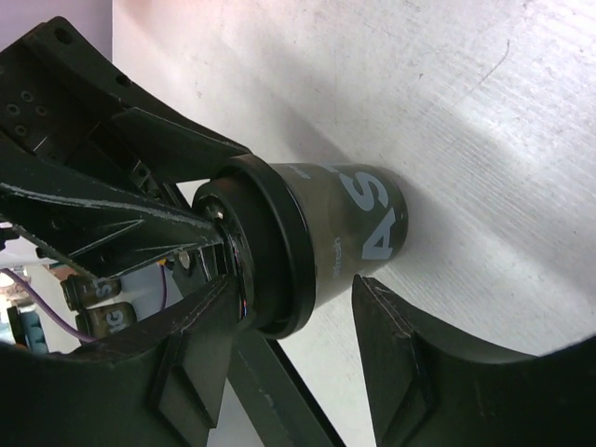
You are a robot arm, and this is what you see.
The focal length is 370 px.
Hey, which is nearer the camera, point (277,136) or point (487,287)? Point (487,287)
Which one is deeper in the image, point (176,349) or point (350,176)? Point (350,176)
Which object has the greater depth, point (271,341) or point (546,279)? Point (271,341)
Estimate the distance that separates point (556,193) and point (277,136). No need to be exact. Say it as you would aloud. One hundred ninety-seven millimetres
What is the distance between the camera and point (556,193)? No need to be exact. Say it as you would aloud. One hundred fifty-five millimetres
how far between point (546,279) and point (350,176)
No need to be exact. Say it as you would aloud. One hundred two millimetres
